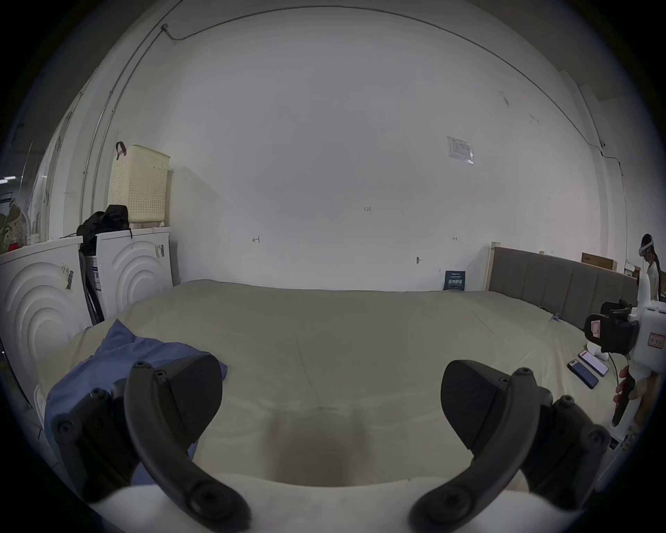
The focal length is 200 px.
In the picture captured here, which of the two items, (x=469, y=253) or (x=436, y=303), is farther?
(x=469, y=253)

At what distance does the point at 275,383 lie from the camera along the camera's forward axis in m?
0.357

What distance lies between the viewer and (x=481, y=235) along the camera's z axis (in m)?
1.121

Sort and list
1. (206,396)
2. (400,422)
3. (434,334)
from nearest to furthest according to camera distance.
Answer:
1. (206,396)
2. (400,422)
3. (434,334)

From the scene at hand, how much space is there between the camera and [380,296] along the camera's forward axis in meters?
0.997

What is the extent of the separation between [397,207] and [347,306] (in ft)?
2.137

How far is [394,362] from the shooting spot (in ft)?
1.479

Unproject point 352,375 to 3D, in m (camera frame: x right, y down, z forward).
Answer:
(0.044, 0.246, 0.402)

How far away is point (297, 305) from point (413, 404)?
0.617 meters

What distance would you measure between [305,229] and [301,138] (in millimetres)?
548

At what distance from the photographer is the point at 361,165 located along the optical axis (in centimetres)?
102.6

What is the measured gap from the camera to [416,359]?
1.502 ft

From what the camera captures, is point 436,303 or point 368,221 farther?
point 368,221

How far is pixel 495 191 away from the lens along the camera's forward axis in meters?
1.064

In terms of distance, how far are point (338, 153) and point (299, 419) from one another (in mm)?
1178

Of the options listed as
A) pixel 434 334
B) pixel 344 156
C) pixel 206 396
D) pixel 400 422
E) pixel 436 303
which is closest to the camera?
pixel 206 396

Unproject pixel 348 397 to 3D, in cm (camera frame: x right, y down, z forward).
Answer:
(3.0, 25.7, 33.3)

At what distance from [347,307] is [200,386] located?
31.09 inches

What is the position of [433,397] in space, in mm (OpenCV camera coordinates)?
(209, 271, 317)

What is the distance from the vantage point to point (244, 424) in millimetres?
240

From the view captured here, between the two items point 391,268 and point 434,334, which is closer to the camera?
point 434,334

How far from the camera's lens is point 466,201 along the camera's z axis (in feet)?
3.537

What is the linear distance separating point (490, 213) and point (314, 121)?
1.343 meters
